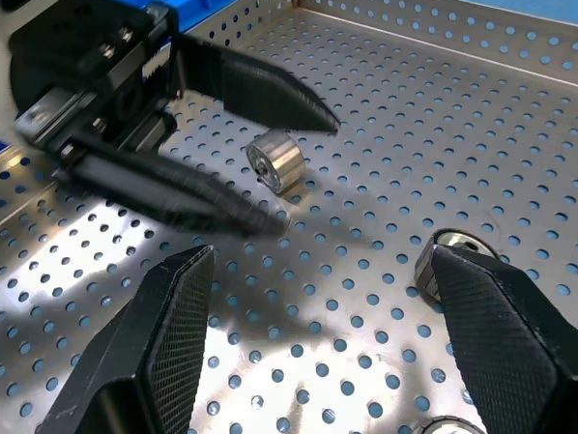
**Question:** distance from camera to the spot at (397, 402) in centimetres? A rough figure will do. Digits only.
**Answer:** 18

**Question:** Distance of the spot at (349, 309) from the lens in centimetres? A rough figure will do. Digits only.
**Answer:** 21

**Question:** Looking at this photo, what's the depth of the spot at (384, 73) in centimetres? A rough figure will do. Digits only.
**Answer:** 33

**Question:** What's the as-the-crow-flies distance from the spot at (347, 403) to the spot at (550, 129) in centimetres? A rough figure will do. Digits only.
**Answer:** 24

**Question:** What distance separates the spot at (550, 129) from the camera in centimetres? A rough figure will do. Digits only.
**Answer:** 28

